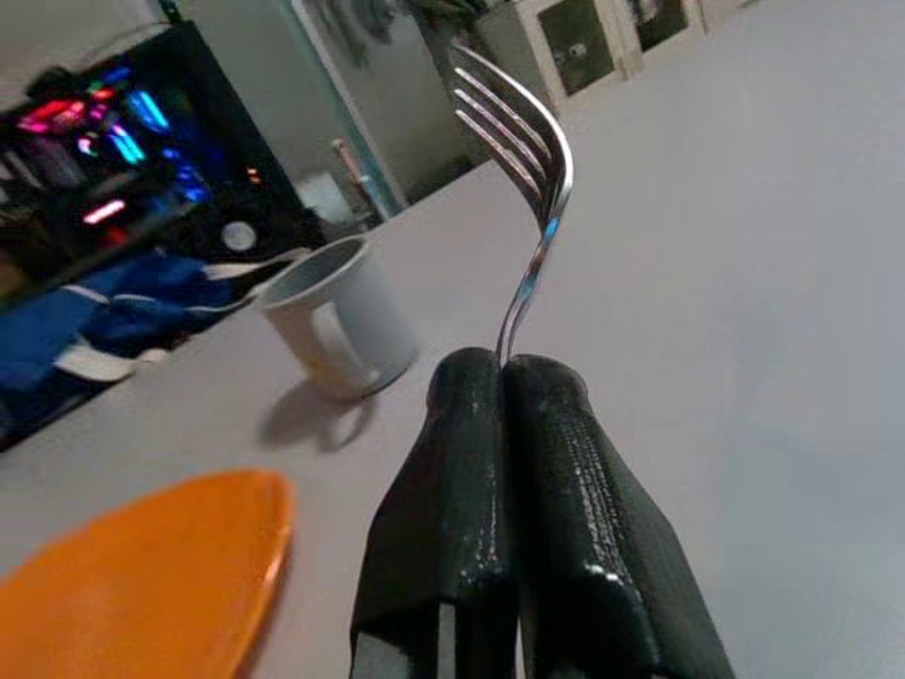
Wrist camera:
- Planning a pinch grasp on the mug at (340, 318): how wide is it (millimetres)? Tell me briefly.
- Measured across, the mug at (340, 318) comes to 71 millimetres.
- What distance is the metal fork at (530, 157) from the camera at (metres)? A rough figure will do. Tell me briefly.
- Looking through the camera, the metal fork at (530, 157) is about 0.12 metres away.
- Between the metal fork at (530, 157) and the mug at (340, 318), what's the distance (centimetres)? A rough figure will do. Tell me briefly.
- The distance of the metal fork at (530, 157) from the mug at (340, 318) is about 22 centimetres.
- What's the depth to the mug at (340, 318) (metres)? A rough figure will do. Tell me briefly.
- Seen from the camera, the mug at (340, 318) lies at a depth of 0.33 metres.
